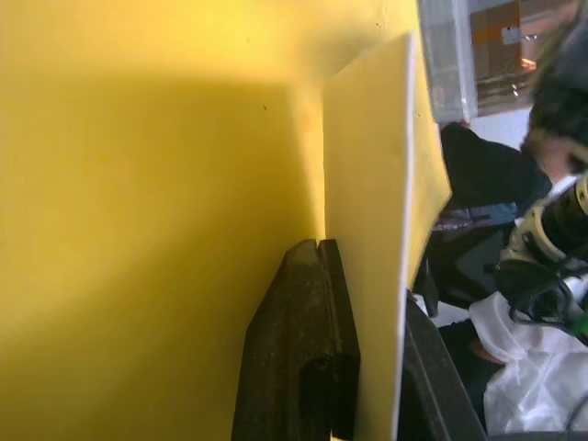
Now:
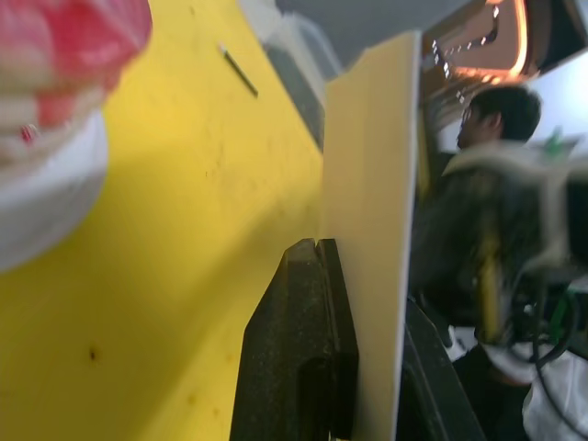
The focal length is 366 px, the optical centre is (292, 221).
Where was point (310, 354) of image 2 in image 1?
on the gripper
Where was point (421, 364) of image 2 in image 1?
on the gripper
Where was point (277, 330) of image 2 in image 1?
on the gripper
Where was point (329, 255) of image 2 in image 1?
on the gripper
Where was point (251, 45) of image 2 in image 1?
out of view
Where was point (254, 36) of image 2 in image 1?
out of view
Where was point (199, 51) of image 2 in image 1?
out of view
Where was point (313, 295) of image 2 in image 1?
on the gripper
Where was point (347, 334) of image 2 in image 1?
on the gripper
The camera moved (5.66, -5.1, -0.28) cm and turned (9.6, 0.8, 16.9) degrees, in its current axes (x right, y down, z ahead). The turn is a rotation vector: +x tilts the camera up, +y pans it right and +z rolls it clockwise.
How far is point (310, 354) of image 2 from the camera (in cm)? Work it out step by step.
Match in image 1: it moves with the camera, so can't triangulate
Depth by eye ≈ 5.8 cm
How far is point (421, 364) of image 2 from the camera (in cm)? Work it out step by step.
Match in image 1: it moves with the camera, so can't triangulate
Depth by eye ≈ 5.8 cm
